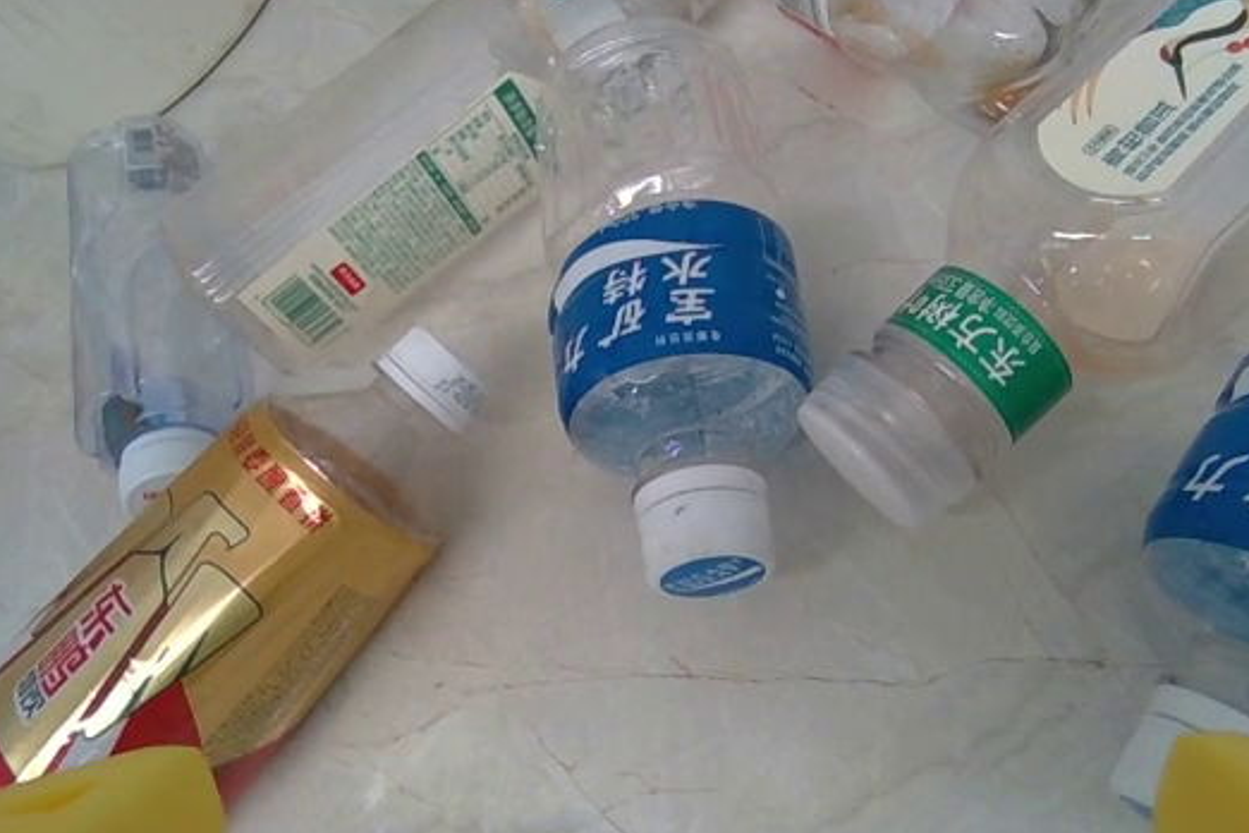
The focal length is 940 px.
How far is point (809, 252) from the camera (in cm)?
28.3
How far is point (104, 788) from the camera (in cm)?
8.0
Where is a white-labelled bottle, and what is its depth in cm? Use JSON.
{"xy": [326, 226], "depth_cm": 28.7}
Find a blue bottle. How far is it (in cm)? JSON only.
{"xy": [675, 300], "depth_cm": 21.5}
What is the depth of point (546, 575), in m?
0.27
